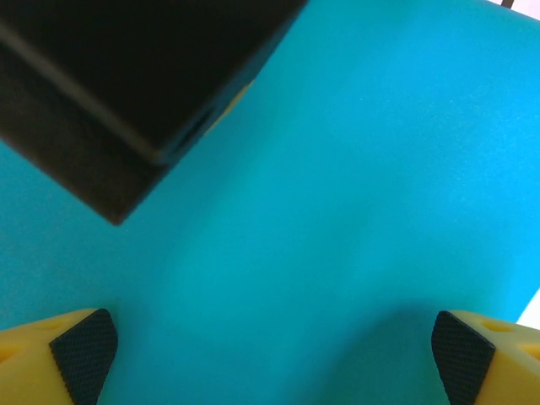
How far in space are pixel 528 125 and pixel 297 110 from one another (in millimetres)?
80

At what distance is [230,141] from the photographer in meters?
0.11

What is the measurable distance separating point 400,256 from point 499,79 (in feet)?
0.24

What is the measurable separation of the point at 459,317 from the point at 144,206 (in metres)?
0.09

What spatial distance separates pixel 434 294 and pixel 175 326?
0.261ft

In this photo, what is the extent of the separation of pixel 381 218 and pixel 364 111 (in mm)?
37

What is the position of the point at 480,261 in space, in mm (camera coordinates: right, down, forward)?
(67, 18, 105)

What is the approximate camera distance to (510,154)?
4.39 inches

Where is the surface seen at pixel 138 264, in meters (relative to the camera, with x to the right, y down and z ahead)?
(-0.039, 0.018, 0.099)

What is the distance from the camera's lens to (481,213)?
10.8 cm

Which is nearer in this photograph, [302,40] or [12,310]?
[12,310]

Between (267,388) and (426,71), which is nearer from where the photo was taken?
(267,388)

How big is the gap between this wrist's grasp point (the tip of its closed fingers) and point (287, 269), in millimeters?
17

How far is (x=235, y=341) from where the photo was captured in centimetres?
9.8

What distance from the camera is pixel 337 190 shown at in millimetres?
107

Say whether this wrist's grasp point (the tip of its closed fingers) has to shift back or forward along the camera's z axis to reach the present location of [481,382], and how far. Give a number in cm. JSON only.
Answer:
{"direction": "back", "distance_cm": 2.1}

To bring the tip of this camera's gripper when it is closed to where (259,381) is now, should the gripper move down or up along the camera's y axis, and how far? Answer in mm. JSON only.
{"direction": "down", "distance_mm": 17}

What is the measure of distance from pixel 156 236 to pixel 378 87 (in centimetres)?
8.8

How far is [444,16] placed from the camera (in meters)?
0.12

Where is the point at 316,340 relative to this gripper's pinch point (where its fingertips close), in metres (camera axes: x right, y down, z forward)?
(0.013, 0.006, 0.005)

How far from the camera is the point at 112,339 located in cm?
9.2

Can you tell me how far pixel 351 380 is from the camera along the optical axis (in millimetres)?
98

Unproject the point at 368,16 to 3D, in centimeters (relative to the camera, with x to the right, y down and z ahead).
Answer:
(3.6, -6.7, 11.8)

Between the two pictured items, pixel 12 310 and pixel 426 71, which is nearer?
pixel 12 310

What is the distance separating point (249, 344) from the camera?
3.85 inches
